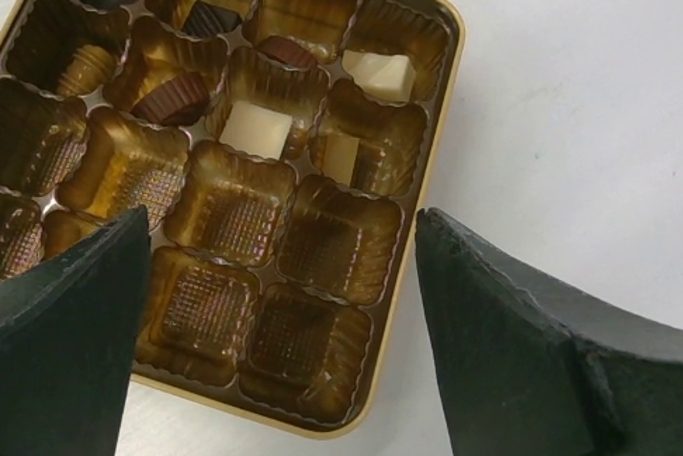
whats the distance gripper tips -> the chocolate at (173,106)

12.6 cm

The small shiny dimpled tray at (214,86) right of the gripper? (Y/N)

N

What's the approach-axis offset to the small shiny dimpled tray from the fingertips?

10.8 cm

